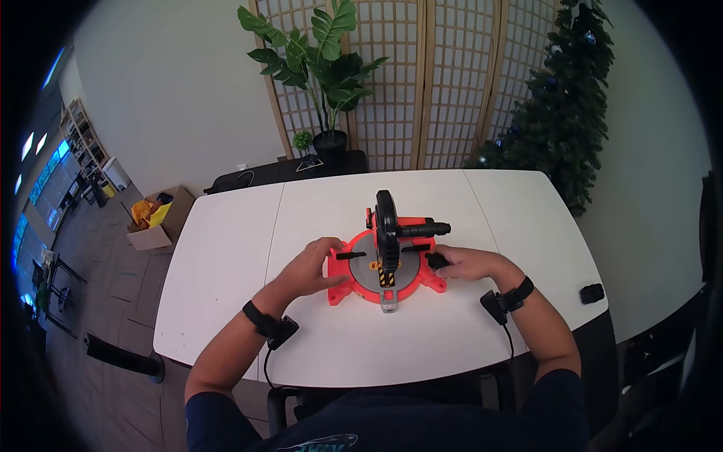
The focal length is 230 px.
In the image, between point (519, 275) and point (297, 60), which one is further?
point (297, 60)

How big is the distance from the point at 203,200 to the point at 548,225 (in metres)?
1.200

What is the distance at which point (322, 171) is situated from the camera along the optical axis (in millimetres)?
1168

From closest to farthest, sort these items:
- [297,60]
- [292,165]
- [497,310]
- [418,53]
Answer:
[497,310]
[297,60]
[418,53]
[292,165]

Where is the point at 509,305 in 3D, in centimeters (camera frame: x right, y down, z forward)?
(25.1, 13.3, 33.3)

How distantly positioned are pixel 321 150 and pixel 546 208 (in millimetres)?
1084

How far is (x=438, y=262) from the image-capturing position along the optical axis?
16.56 inches

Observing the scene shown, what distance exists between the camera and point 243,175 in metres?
1.268

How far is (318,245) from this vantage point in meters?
0.419

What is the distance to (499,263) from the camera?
345 millimetres

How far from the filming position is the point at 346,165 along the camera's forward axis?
124.0 cm

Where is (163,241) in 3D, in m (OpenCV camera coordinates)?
(-1.543, 0.088, 1.247)

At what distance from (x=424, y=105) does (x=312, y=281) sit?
1115 mm

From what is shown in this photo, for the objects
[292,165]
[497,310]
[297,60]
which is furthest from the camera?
[292,165]

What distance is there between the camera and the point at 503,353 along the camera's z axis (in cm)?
37.8

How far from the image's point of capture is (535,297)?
0.998 ft

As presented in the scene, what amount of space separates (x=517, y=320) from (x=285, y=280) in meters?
0.415

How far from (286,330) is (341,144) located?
100.8 centimetres

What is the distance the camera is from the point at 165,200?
4.555 feet

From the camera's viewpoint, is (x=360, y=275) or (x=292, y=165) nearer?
(x=360, y=275)

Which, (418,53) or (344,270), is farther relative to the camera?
(418,53)

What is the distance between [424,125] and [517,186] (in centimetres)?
72.8

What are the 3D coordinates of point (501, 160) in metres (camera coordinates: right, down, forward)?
(0.715, -0.366, 1.031)
